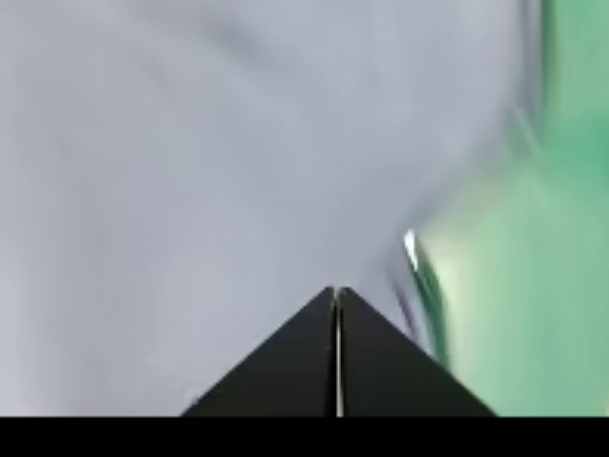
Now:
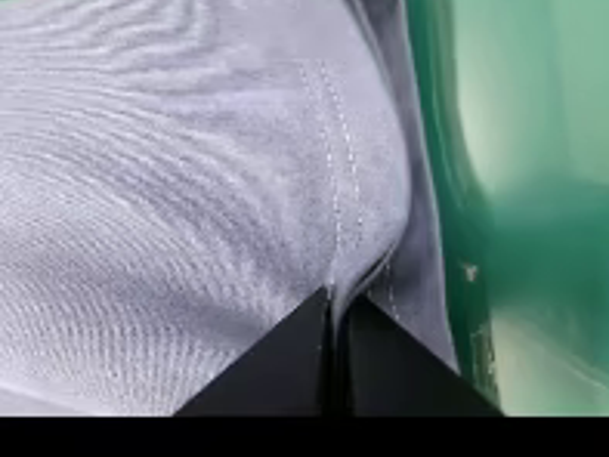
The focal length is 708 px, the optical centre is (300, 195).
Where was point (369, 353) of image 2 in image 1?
on the gripper
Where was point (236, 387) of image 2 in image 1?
on the gripper
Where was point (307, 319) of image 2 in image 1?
on the gripper
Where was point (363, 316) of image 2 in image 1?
on the gripper
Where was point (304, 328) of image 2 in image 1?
on the gripper
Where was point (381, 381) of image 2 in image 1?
on the gripper
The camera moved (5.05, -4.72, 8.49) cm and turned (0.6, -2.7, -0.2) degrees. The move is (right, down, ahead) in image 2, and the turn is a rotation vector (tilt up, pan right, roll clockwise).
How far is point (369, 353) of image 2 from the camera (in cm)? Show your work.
In image 1: it moves with the camera, so can't triangulate
Depth by eye ≈ 12.8 cm
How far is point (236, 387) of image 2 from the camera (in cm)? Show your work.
In image 1: it moves with the camera, so can't triangulate
Depth by eye ≈ 11.1 cm
